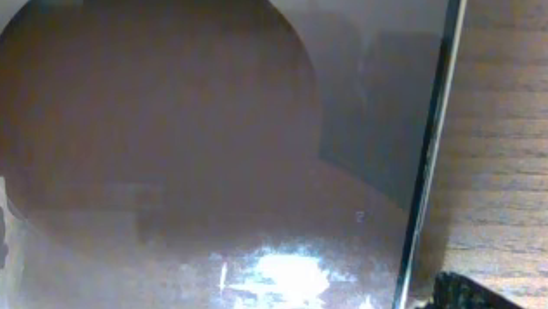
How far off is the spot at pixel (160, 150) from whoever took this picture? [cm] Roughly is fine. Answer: Roughly 8 centimetres
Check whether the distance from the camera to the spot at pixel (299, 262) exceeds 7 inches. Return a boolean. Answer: False
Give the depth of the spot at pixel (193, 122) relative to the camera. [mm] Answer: Roughly 79 millimetres
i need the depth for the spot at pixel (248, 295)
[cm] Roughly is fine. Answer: Roughly 10 centimetres
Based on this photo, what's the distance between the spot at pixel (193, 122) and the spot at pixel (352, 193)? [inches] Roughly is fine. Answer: Roughly 1 inch
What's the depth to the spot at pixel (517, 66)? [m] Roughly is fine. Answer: Roughly 0.09 metres
